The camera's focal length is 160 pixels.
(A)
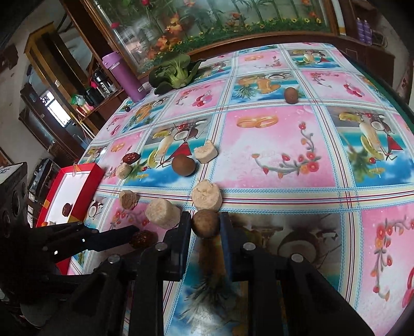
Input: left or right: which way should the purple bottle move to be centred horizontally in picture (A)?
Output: Right
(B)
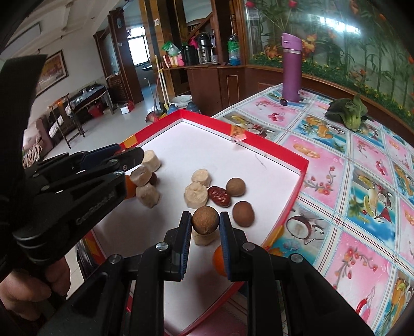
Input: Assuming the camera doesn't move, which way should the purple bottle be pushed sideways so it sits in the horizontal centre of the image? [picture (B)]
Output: Left
